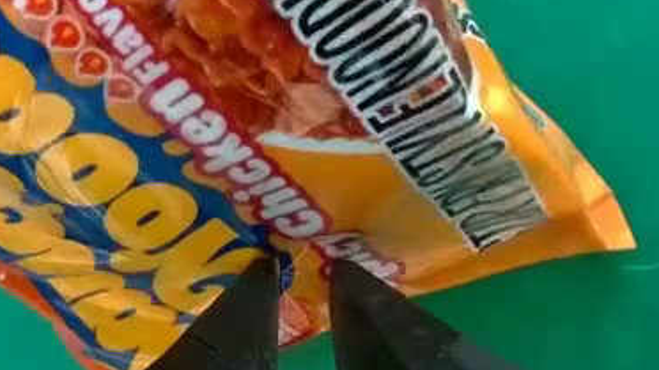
Camera distance of the point at column 326, row 298?
(1) 6.6cm
(2) 18.0cm
(3) 10.9cm
(4) 29.6cm
Answer: 3
How much distance lies between the point at column 9, row 34 and the point at column 326, row 298, point to point?
(1) 2.1cm
(2) 3.8cm
(3) 7.0cm
(4) 1.2cm
Answer: 3
How far into the scene is the point at column 231, row 91, counting from the camera?
(1) 8.6cm
(2) 17.5cm
(3) 6.0cm
(4) 12.3cm
Answer: 1
What is the distance between the camera and the point at column 302, row 211?
(1) 9.7cm
(2) 21.1cm
Answer: 1
Distance of the point at column 241, row 85 from the lens?
(1) 5.0cm
(2) 8.6cm
Answer: 2
Quick check: how far is the point at column 241, row 85 from the point at column 302, row 211?
Answer: 2.4cm
Where along the depth axis is the point at column 465, row 135, counting from the camera?
(1) 8.9cm
(2) 2.4cm
(3) 1.3cm
(4) 4.6cm
Answer: 1
